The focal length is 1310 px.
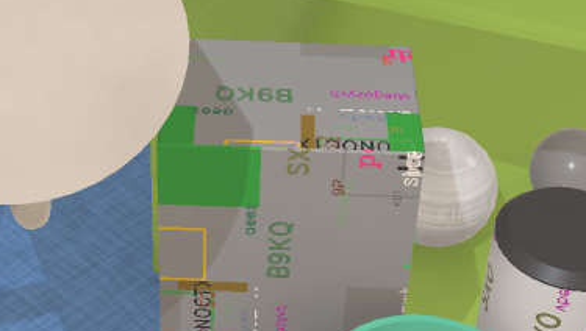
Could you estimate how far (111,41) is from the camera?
0.35m

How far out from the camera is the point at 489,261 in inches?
18.76

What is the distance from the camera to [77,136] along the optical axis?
35.9 cm

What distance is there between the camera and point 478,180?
0.60 metres

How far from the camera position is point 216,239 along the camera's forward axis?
46.2cm
